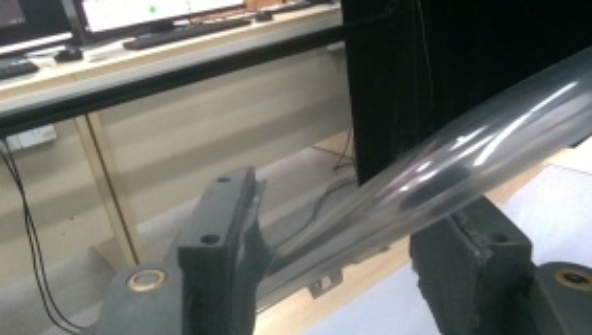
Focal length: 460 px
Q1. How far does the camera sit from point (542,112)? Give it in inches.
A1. 2.7in

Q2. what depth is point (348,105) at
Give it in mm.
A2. 1852mm

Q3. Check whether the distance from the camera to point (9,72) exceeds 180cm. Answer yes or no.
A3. no

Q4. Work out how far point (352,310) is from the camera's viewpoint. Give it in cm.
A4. 32.1cm

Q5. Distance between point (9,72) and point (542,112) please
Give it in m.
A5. 1.509m

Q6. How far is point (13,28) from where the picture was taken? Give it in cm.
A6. 134.9cm

